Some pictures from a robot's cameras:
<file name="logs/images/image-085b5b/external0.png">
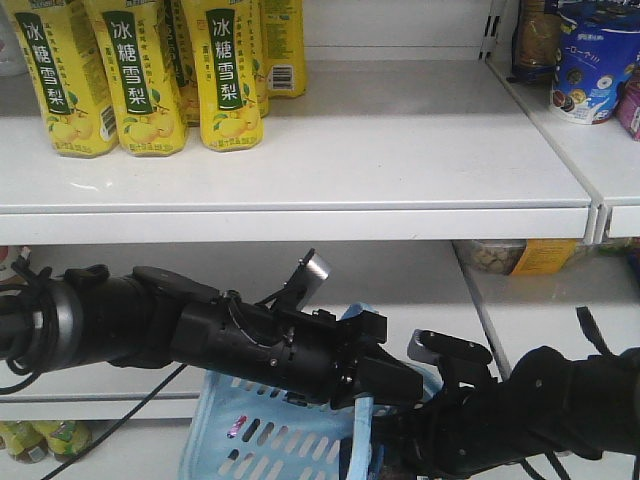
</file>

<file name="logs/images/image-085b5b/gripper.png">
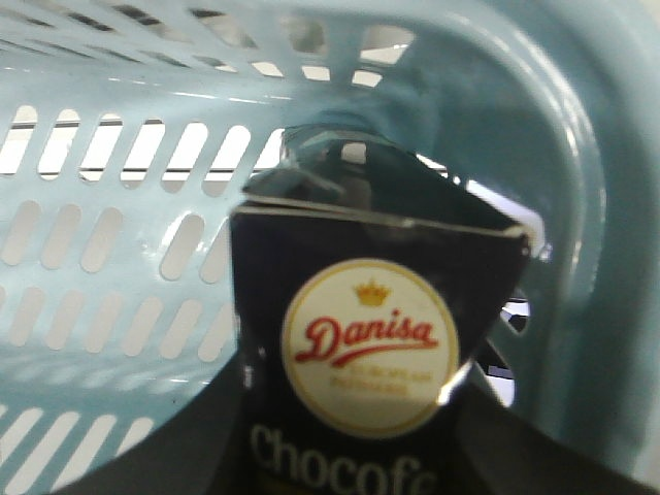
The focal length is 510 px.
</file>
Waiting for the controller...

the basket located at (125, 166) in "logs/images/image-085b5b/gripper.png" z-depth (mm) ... 205
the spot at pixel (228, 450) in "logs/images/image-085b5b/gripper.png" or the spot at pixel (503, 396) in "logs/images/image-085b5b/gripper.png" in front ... spot at pixel (228, 450) in "logs/images/image-085b5b/gripper.png"
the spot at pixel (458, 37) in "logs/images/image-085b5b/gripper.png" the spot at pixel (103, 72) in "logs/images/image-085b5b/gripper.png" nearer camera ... spot at pixel (458, 37) in "logs/images/image-085b5b/gripper.png"
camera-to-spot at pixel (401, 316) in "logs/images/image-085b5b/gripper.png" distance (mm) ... 67
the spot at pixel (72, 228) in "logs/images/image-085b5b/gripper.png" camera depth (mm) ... 215
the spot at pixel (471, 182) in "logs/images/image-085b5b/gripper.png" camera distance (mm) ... 144
